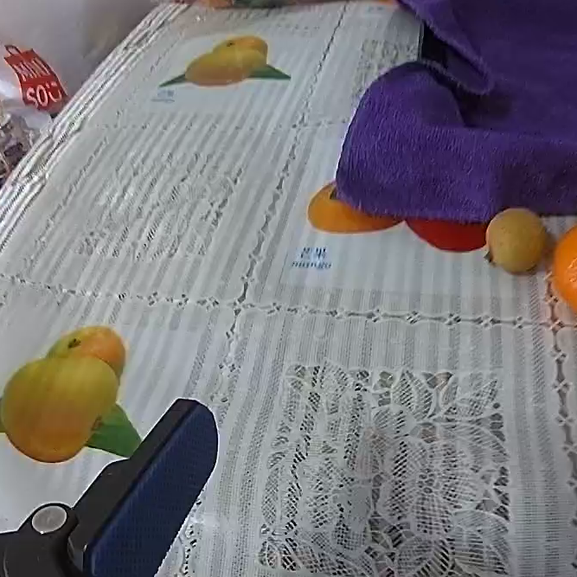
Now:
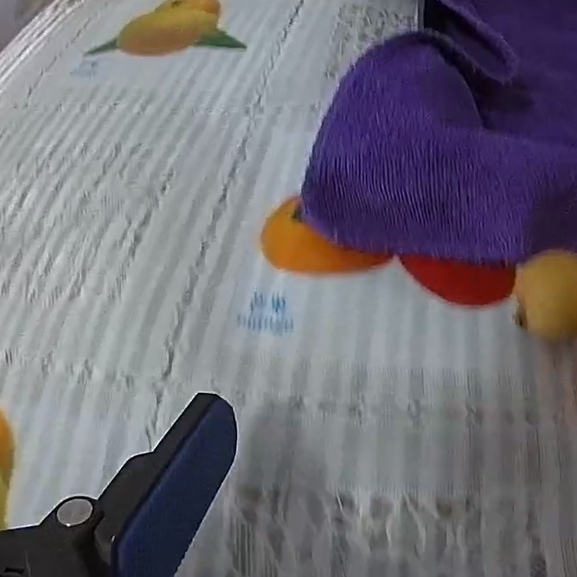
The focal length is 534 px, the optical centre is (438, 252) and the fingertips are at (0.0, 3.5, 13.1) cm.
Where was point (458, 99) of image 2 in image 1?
[444, 108]
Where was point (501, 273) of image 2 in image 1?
[478, 228]
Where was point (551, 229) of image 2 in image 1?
[515, 197]
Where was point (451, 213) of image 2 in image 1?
[440, 187]
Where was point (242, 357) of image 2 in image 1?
[295, 287]
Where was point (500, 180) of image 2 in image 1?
[470, 160]
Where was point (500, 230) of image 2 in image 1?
[475, 198]
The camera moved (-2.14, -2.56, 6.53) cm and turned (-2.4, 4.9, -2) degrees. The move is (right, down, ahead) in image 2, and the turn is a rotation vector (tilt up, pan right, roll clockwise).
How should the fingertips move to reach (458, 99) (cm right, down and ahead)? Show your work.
Match in image 1: (444, 108)
Lens distortion: small
Corrected for the turn = (444, 108) rotated by (2.4, -4.9, 2) degrees = (404, 83)
Disparity in x = 404 - 458 = -54 px
Pixels from centre = 404 - 438 = -34 px
Depth = (focal length * move right - pixels from centre * move ahead) / disparity = (534 * (-2.14) - (-34) * 6.53) / (-54) = (-1142.76 - (-222.02)) / (-54) = -920.74 / (-54) = 17.1 cm
Right of the camera = (x - centre x) * depth / focal length = (458 - 438) * 17.1 / 534 = 0.6 cm
Down from the camera = (y - centre y) * depth / focal length = (99 - 252) * 17.1 / 534 = -4.9 cm
Offset = (right, down, depth) - fingertips = (0.6, -4.9, 17.1) - (0.0, 3.5, 13.1) = (0.6, -8.4, 4.0) cm
Would closing now pinch that exact spot? no
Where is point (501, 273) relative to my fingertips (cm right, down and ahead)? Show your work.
Match in image 1: (478, 228)
Lens distortion: small
Corrected for the turn = (478, 228) rotated by (2.4, -4.9, 2) degrees = (434, 206)
Disparity in x = 434 - 501 = -67 px
Pixels from centre = 434 - 438 = -4 px
Depth = (focal length * move right - pixels from centre * move ahead) / disparity = (534 * (-2.14) - (-4) * 6.53) / (-67) = (-1142.76 - (-26.12)) / (-67) = -1116.64 / (-67) = 16.7 cm
Right of the camera = (x - centre x) * depth / focal length = (501 - 438) * 16.7 / 534 = 2.0 cm
Down from the camera = (y - centre y) * depth / focal length = (273 - 252) * 16.7 / 534 = 0.7 cm
Offset = (right, down, depth) - fingertips = (2.0, 0.7, 16.7) - (0.0, 3.5, 13.1) = (2.0, -2.8, 3.6) cm
Would closing now pinch that exact spot? no
